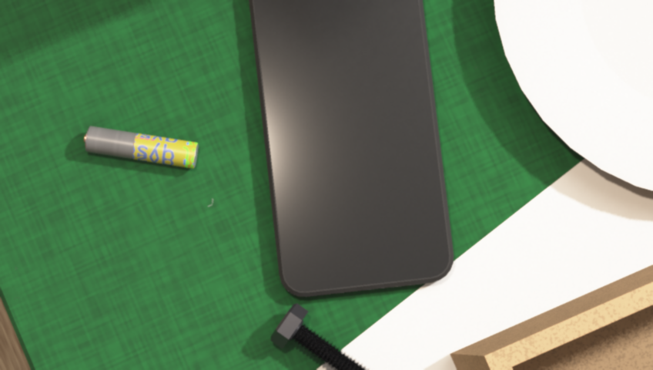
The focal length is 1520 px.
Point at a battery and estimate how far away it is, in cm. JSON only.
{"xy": [141, 146], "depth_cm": 60.5}
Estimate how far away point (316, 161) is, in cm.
60.7
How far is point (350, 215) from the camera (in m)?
0.605
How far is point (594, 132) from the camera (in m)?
0.604
